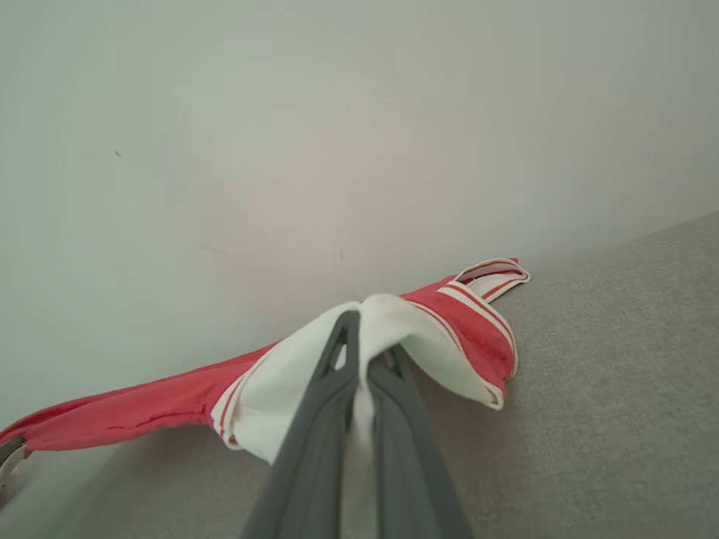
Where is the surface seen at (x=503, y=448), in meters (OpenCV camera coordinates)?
(0.077, 0.097, 0.194)

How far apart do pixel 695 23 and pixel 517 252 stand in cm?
28.1

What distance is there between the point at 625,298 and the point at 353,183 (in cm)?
30.2

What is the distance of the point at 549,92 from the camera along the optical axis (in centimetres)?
36.3

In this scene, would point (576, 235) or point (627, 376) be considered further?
point (576, 235)

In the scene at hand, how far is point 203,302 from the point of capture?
0.569 meters

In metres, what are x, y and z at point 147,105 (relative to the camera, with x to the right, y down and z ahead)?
(-0.247, -0.191, 0.420)

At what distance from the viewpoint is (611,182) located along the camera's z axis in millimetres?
406

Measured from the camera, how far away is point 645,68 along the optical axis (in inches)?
13.35

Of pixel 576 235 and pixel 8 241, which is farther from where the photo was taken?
pixel 8 241

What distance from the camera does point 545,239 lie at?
17.93 inches

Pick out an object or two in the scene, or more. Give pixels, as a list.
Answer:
- white sleeve (263, 404)

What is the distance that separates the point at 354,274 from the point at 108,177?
1.152 feet

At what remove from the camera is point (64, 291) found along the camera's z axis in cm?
58.6

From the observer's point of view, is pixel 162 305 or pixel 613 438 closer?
pixel 613 438

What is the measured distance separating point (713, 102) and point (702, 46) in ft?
0.194

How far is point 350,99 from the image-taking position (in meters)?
0.391

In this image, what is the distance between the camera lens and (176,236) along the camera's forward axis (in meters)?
0.519
